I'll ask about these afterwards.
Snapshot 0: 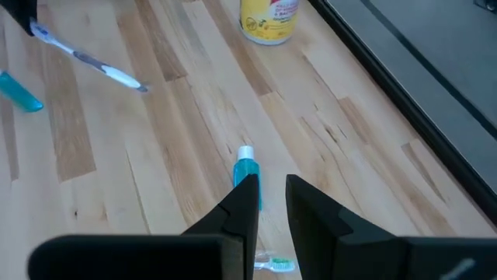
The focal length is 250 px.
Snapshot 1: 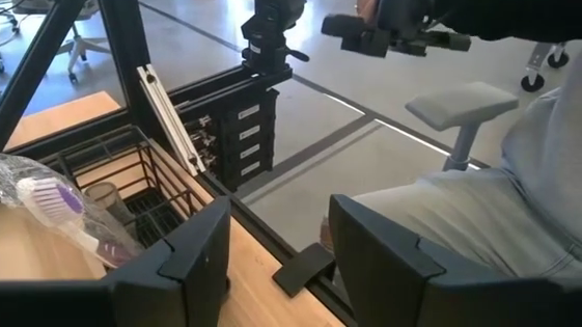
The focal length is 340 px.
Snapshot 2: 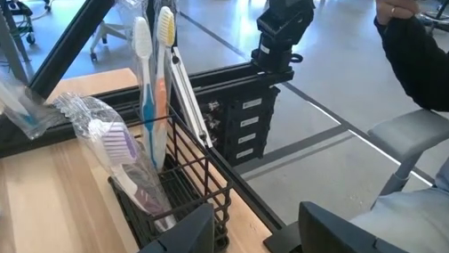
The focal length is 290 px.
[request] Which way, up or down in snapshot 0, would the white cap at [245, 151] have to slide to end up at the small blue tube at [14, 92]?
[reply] Up
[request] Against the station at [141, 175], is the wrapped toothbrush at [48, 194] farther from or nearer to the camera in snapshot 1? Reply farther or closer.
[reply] Closer
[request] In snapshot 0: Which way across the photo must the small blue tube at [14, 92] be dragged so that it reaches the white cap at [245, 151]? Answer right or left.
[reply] Right
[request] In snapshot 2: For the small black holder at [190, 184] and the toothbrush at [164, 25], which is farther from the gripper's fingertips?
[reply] The small black holder
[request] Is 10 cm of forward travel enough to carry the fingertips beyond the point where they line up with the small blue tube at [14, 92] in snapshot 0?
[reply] No
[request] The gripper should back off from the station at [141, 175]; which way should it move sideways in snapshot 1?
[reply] Right
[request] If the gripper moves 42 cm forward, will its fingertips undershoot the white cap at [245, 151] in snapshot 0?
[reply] No
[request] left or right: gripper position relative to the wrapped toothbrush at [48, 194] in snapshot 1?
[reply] Right
